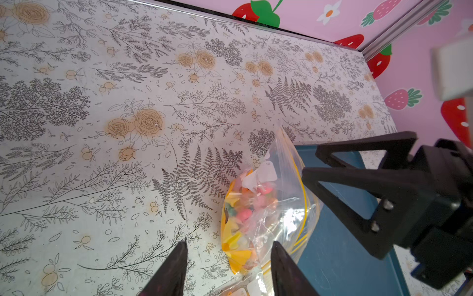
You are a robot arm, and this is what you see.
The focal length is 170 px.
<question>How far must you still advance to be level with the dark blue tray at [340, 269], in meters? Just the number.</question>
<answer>0.113</answer>
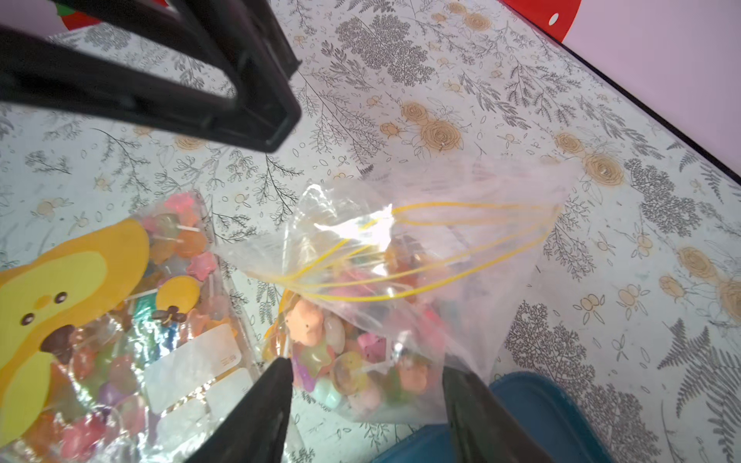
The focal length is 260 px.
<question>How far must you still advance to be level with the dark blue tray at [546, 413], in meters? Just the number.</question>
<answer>0.044</answer>
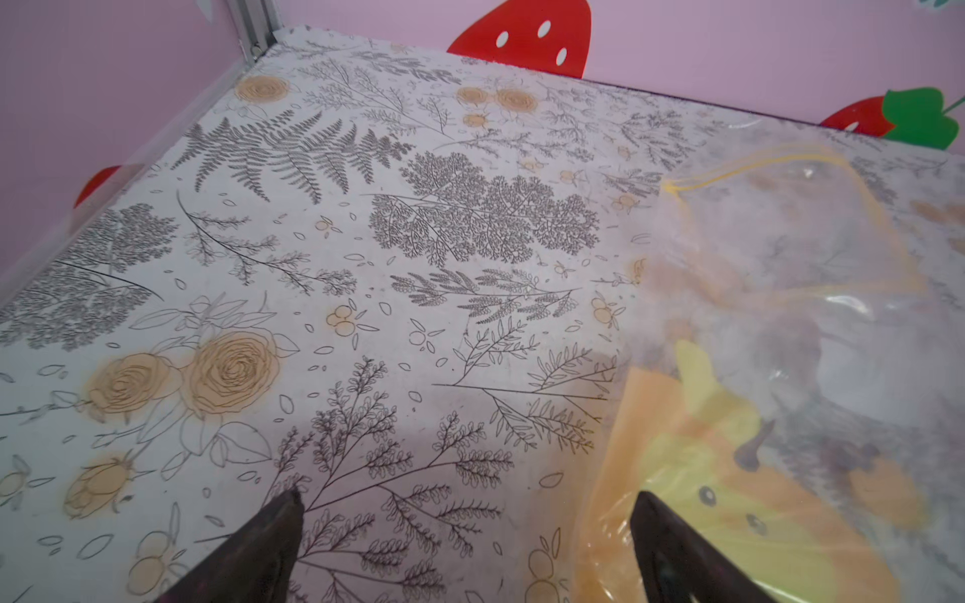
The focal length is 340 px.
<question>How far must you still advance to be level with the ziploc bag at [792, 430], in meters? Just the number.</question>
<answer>0.057</answer>
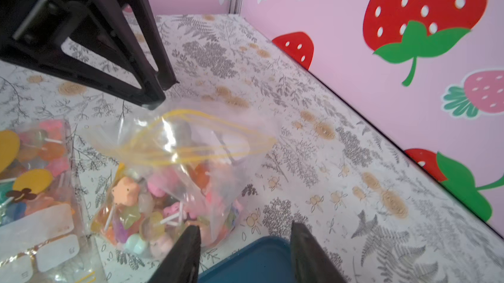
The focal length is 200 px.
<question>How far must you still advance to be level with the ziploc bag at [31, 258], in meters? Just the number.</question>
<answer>0.038</answer>
